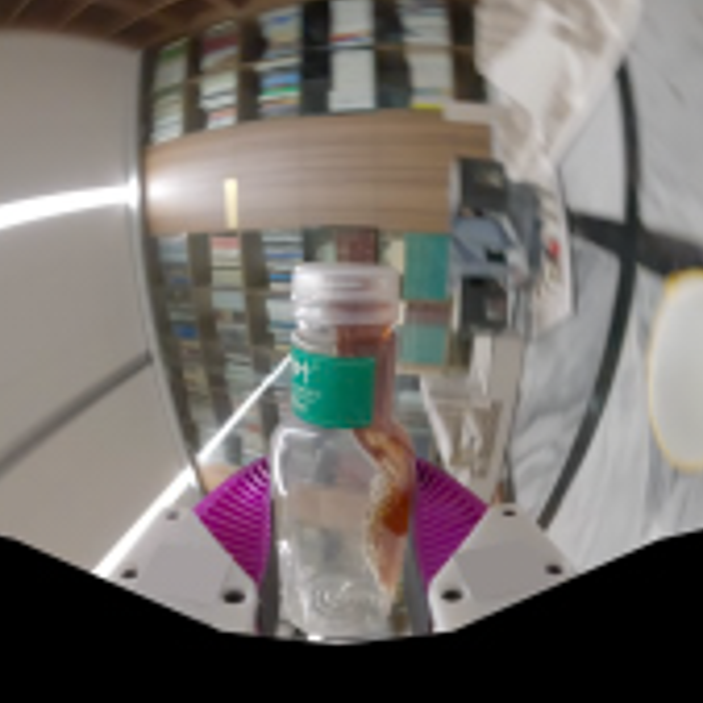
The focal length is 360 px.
**Question:** Say the depth of the surface at (630, 255). In feet, please. Just the number.
**Answer:** 1.0

**Question:** Could you estimate how far the surface at (131, 60) is from the camera? In feet, please. Just the number.
**Answer:** 6.3

**Question:** Where along the depth axis is the surface at (110, 384), counting from the camera? In feet, please. Just the number.
**Answer:** 8.5

